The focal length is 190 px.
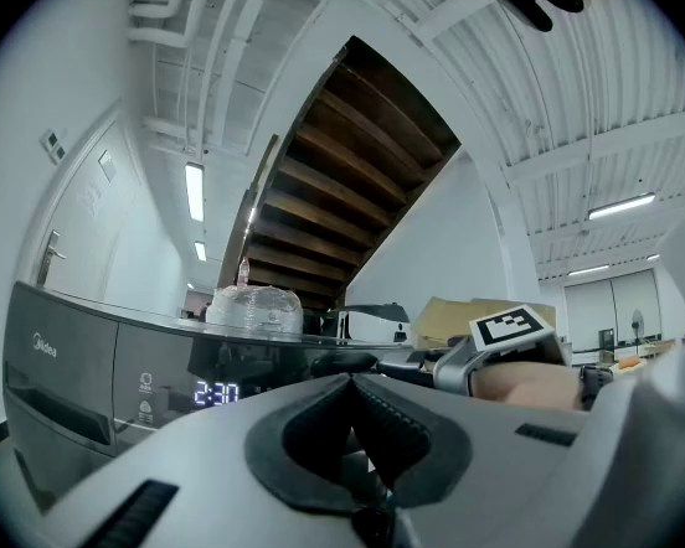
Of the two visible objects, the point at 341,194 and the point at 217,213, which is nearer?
the point at 341,194

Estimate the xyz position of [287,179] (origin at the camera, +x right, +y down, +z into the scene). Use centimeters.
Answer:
(-42.4, -73.3, 133.6)

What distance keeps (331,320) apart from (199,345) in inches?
54.25

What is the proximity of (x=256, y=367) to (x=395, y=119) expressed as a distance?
1706mm

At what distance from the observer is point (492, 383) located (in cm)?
9.9

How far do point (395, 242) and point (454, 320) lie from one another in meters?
1.310

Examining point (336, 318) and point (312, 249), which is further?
point (312, 249)

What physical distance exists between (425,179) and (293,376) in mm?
1894

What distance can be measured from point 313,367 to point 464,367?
5.56 inches

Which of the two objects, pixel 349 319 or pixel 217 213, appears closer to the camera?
pixel 349 319

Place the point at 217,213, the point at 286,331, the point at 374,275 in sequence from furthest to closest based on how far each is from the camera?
the point at 217,213, the point at 374,275, the point at 286,331

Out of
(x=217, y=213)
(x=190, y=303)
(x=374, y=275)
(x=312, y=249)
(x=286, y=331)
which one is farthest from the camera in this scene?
(x=190, y=303)

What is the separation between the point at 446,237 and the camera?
145.7cm

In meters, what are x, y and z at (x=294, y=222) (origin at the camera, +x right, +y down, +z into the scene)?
(-0.438, -0.476, 1.671)

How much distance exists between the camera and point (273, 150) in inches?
55.43

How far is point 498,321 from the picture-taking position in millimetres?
141

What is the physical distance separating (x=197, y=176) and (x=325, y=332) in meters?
2.076

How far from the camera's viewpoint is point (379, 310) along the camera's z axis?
4.231 feet

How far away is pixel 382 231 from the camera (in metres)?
1.923

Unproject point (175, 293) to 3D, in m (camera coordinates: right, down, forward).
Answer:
(-3.809, 0.389, 3.449)

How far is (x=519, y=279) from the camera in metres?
1.540

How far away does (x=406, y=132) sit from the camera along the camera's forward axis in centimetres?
126.9

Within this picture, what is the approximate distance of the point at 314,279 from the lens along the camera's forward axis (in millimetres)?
2240
